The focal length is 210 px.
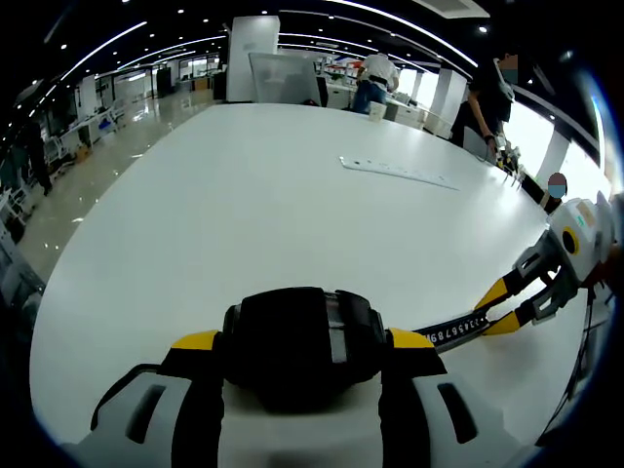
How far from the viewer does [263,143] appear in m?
0.407

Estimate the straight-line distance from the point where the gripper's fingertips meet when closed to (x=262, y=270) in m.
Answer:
0.090

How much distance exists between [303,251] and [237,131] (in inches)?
16.61

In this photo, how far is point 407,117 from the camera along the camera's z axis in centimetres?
251.1

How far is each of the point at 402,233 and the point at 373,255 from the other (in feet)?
0.218

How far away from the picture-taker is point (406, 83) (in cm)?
419.4

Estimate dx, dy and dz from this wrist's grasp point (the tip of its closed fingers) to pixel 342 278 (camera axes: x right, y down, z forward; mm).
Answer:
(31, -15, 78)

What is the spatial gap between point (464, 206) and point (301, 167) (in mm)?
357

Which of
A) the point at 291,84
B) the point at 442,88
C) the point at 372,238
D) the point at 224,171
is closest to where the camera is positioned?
the point at 372,238

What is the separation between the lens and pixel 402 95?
11.582 ft

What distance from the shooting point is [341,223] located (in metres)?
0.249

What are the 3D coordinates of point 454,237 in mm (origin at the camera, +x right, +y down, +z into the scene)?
(233, 6, 262)

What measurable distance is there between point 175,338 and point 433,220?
14.39 inches

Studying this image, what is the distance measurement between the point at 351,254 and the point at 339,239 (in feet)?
0.079

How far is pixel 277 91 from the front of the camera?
0.908 meters

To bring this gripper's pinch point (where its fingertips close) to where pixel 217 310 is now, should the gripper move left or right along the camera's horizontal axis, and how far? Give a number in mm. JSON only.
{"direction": "left", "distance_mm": 80}

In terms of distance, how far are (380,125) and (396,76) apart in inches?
83.25

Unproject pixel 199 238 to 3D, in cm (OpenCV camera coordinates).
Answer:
(-12.1, 0.5, 20.6)

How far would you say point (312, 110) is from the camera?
0.736 meters

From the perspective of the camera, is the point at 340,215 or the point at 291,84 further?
the point at 291,84

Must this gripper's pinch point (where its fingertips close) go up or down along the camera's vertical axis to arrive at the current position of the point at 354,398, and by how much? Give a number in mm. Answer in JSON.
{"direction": "down", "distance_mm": 66}

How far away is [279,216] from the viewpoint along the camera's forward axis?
0.245 meters

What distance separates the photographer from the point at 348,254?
21.5cm

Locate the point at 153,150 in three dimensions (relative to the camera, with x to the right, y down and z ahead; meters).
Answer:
(-0.384, -0.208, 0.373)

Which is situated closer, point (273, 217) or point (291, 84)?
point (273, 217)

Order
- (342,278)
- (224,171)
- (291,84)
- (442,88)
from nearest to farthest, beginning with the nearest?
(342,278), (224,171), (291,84), (442,88)

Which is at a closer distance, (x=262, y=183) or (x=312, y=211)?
(x=312, y=211)
